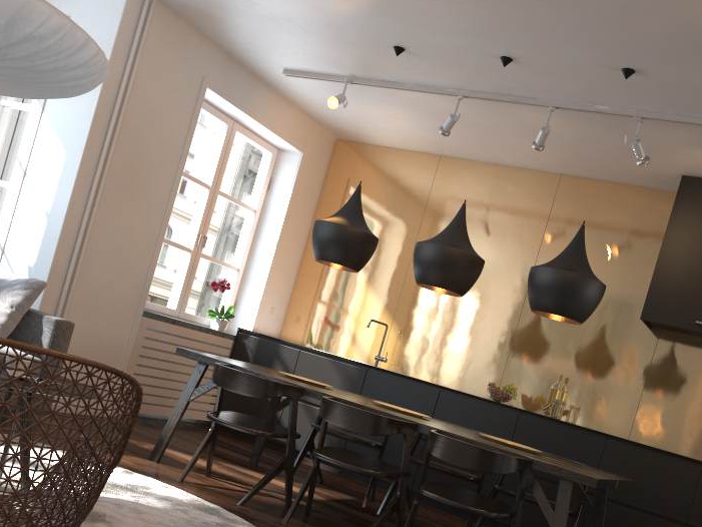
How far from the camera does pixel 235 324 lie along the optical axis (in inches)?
306

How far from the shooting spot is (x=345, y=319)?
7.83m

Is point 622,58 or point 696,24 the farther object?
point 622,58

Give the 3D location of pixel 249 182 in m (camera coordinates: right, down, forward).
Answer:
(-6.21, -4.87, 55.19)

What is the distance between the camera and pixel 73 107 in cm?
581

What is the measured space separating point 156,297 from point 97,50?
1924 inches

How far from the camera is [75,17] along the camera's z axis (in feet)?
19.6

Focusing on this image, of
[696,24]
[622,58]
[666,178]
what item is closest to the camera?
[696,24]

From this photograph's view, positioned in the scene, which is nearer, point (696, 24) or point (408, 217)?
point (696, 24)

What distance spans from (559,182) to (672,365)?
1714 mm

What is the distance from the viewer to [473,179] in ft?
24.9

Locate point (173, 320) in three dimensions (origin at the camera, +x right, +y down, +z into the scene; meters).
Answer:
(-1.35, 0.43, 6.74)

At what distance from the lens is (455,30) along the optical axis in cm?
508

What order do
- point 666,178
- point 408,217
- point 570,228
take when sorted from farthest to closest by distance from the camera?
1. point 408,217
2. point 570,228
3. point 666,178

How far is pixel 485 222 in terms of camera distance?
7457 mm

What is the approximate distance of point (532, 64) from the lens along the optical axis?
5.24 m

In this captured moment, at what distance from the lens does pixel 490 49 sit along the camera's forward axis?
17.1 ft

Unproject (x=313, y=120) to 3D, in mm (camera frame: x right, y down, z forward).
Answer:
(-323, -1222, 7876)

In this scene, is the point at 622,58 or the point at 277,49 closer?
the point at 622,58

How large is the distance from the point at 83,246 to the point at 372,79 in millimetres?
2272

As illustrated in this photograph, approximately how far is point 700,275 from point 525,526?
211 centimetres

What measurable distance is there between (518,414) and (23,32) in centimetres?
451

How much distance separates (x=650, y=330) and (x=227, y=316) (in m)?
3.36
